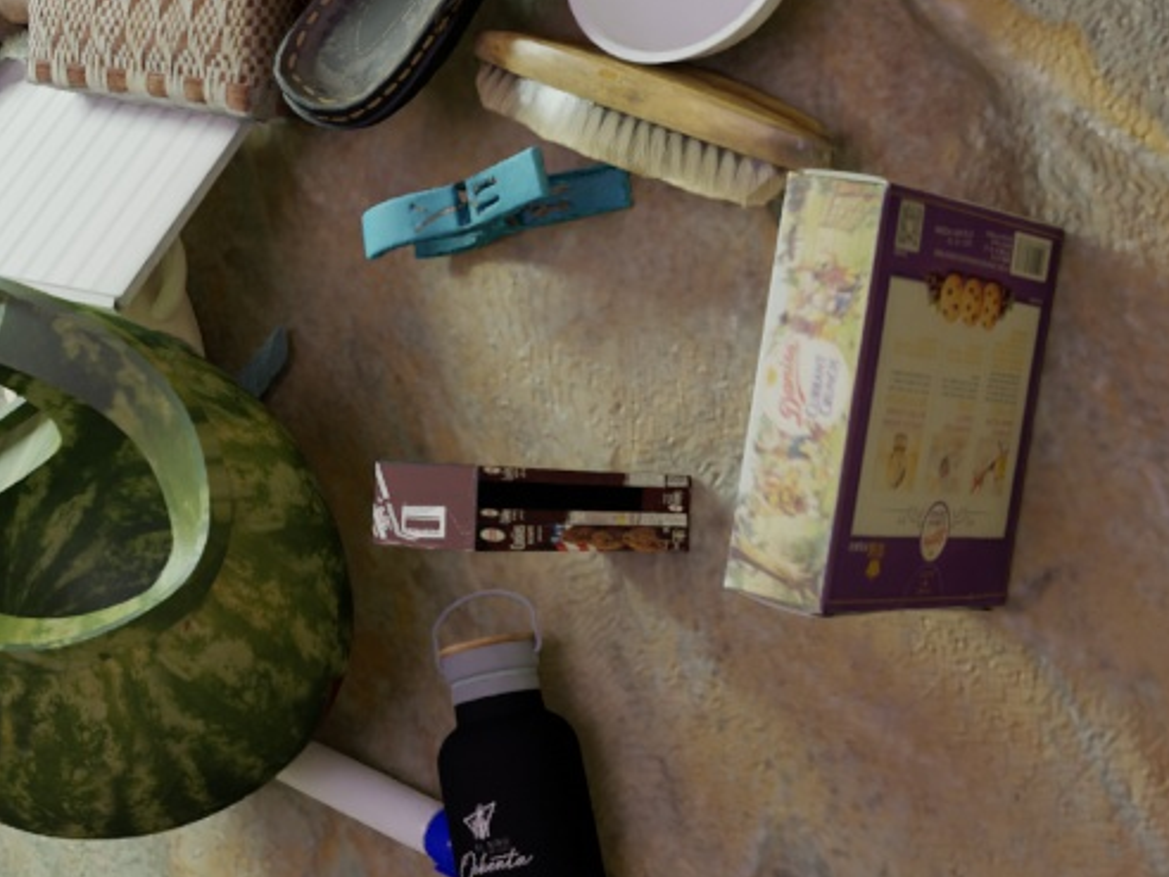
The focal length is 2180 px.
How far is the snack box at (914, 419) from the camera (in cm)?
77.4
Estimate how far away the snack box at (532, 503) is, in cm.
87.2
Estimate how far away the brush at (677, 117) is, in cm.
91.5
